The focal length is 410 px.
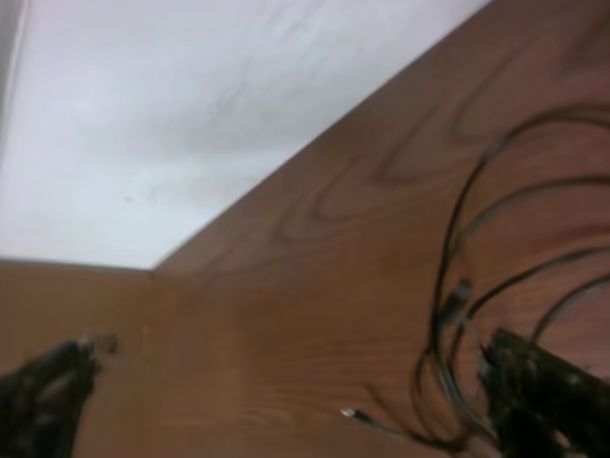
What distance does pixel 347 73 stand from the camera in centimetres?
46.2

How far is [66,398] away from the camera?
0.085 m

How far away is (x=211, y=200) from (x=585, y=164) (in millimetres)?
530

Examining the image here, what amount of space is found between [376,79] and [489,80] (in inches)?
5.19

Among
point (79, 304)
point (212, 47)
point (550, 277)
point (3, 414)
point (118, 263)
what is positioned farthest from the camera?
point (118, 263)

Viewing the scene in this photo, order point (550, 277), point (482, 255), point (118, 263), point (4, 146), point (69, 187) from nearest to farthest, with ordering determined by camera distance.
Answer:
point (550, 277), point (482, 255), point (4, 146), point (69, 187), point (118, 263)

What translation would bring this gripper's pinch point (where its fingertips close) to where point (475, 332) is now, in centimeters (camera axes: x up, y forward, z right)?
(-5.5, 27.1, 15.4)

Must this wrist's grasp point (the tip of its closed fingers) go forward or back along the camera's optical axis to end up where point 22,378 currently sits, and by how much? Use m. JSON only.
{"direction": "back", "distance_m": 0.024}

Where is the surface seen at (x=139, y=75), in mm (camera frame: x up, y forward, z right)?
(159, 415, -173)

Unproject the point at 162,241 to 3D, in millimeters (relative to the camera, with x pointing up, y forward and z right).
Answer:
(-25, 835, -297)

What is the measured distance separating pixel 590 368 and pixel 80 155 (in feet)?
1.900

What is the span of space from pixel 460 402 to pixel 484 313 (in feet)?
0.265

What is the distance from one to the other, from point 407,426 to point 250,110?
0.383m

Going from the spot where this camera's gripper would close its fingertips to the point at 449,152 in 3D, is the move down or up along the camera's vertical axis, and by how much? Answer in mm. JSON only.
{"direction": "up", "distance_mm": 109}

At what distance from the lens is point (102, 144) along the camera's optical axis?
0.512 meters

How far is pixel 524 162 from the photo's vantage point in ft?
1.169

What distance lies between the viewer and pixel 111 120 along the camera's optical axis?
1.545 ft

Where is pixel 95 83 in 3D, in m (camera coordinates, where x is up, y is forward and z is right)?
(0.153, 0.415, -0.219)

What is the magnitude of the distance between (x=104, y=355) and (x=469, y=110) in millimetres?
845

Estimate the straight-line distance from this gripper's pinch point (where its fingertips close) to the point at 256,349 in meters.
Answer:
0.539

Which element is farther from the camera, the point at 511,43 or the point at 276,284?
the point at 276,284

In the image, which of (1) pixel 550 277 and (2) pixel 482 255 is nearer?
(1) pixel 550 277

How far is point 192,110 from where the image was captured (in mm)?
477

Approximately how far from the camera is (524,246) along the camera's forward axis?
0.347 meters

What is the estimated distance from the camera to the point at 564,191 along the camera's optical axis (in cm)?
33.1

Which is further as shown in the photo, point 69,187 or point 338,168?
point 69,187

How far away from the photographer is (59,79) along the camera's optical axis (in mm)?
402
